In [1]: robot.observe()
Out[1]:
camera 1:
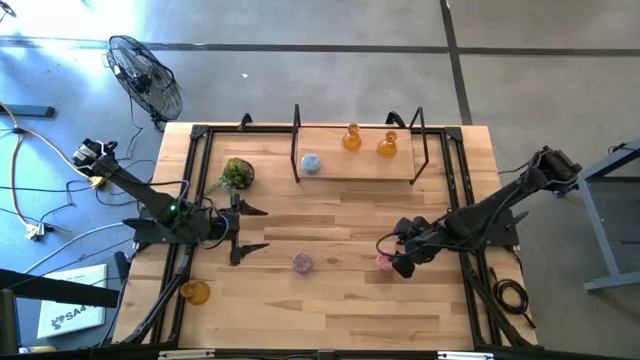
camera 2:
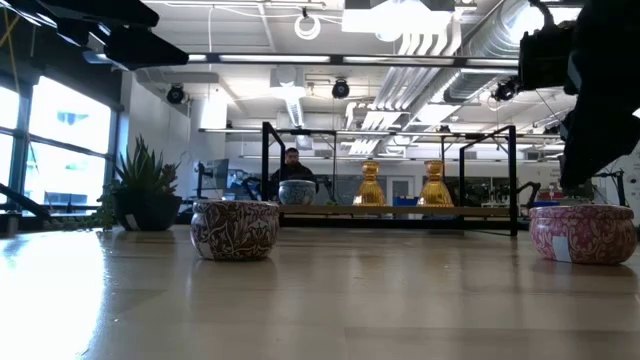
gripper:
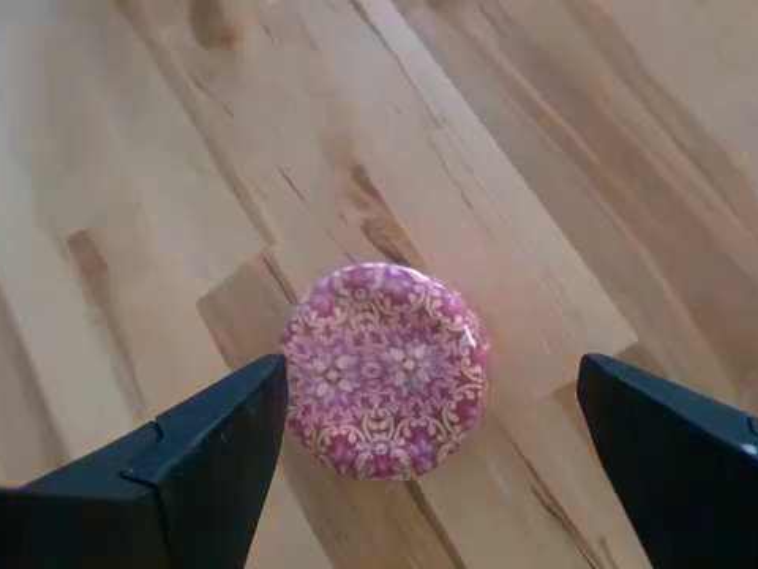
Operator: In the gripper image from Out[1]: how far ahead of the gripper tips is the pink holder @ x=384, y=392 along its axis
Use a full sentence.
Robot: Along where the gripper points, the separation between its tips and the pink holder @ x=384, y=392 is 2.7 cm.
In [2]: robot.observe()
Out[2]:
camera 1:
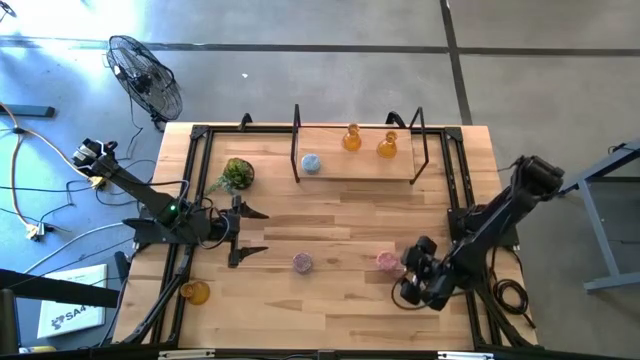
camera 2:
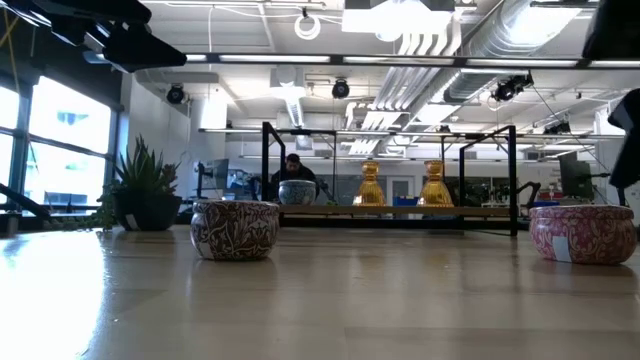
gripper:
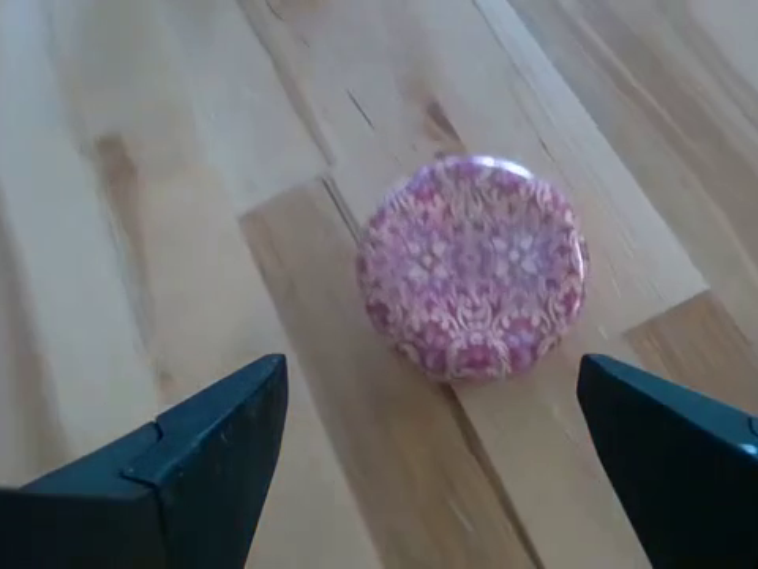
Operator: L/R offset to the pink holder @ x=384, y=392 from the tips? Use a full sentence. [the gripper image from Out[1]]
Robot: In the left-right direction, the pink holder @ x=384, y=392 is displaced from the claw by 1.4 cm to the left.
